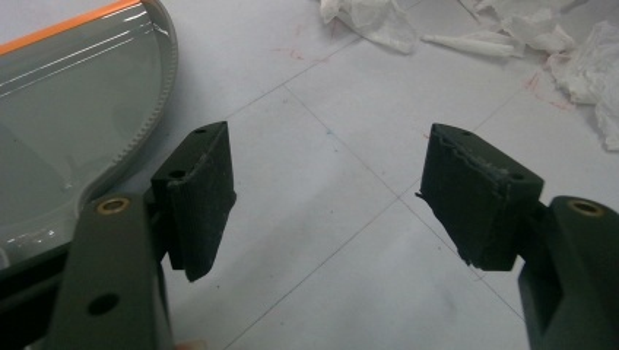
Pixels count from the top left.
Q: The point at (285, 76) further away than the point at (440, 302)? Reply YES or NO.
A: YES
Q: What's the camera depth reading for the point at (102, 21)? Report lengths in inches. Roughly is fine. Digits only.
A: 8
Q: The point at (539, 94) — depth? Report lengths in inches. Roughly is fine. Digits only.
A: 7
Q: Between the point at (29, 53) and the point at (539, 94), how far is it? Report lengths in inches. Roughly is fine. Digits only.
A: 12
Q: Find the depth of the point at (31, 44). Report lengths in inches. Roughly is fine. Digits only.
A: 8
